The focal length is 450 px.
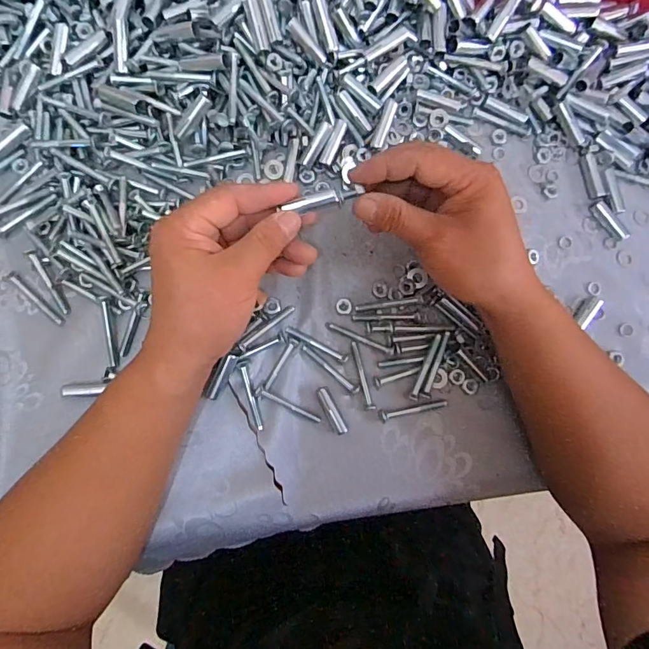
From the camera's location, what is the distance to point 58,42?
0.36 metres

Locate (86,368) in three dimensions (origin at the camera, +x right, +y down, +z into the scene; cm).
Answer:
(-18.7, 3.5, 35.1)

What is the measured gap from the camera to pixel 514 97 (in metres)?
0.39

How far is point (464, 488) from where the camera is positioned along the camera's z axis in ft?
1.19

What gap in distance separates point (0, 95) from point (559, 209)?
1.577ft

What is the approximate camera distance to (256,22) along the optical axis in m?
0.34

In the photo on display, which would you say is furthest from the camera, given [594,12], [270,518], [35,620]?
[594,12]

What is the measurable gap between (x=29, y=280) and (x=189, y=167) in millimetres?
154

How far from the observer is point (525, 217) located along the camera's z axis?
391 millimetres

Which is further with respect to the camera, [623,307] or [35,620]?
[623,307]

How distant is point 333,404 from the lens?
35.2 centimetres

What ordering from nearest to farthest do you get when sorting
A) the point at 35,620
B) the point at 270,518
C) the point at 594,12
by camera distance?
the point at 35,620 → the point at 270,518 → the point at 594,12

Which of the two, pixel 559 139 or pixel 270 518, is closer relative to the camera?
pixel 270 518

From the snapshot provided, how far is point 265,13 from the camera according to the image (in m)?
0.34

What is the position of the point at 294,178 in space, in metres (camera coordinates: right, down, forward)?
(-0.025, -0.123, 0.374)

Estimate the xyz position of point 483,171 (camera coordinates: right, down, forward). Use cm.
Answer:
(9.8, -9.4, 27.4)

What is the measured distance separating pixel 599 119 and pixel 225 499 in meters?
0.44

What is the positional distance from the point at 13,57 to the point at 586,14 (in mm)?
483

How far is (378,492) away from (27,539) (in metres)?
0.24

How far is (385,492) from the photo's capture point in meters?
0.36

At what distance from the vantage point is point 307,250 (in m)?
0.31

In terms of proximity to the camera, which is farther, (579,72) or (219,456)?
(579,72)
